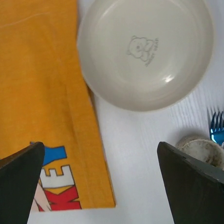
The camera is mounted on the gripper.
1. right shift needed to reach the small speckled cup at x=202, y=152?
Options: No | Yes
Yes
2. How far ahead, along the approach direction, is the small speckled cup at x=202, y=152 from the gripper fingers?
Options: 2.8 centimetres | 4.7 centimetres | 13.4 centimetres | 7.9 centimetres
7.9 centimetres
3. The bowl at x=144, y=48 sideways from the fingers: how far?
Options: left: 6.7 centimetres | right: 6.7 centimetres
right: 6.7 centimetres
